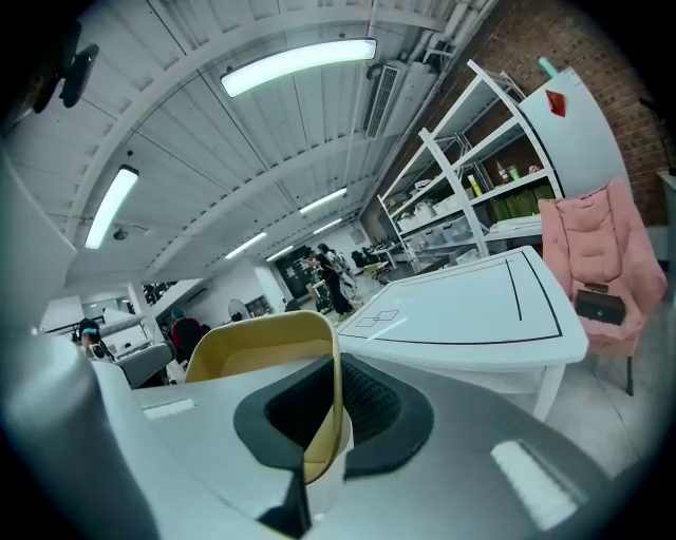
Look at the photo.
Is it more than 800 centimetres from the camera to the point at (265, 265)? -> no
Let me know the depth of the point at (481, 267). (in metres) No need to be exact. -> 0.56 metres
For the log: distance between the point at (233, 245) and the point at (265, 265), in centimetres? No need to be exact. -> 165 centimetres
